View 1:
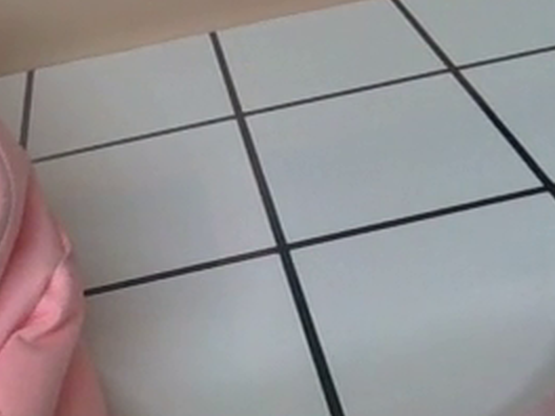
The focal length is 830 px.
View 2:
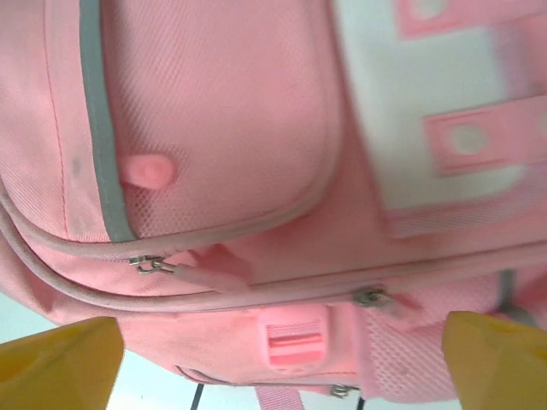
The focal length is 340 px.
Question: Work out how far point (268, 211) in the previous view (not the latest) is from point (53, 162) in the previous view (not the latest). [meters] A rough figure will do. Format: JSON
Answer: {"value_m": 0.11}

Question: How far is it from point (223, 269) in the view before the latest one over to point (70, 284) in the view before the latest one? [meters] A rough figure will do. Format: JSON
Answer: {"value_m": 0.09}

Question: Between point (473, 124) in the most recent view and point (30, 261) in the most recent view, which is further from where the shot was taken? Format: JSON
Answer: {"value": "point (30, 261) in the most recent view"}

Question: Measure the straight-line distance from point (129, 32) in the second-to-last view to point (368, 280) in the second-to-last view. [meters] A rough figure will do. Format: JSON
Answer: {"value_m": 0.26}

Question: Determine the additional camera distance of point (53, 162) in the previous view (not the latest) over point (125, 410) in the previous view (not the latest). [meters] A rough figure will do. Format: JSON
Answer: {"value_m": 0.12}

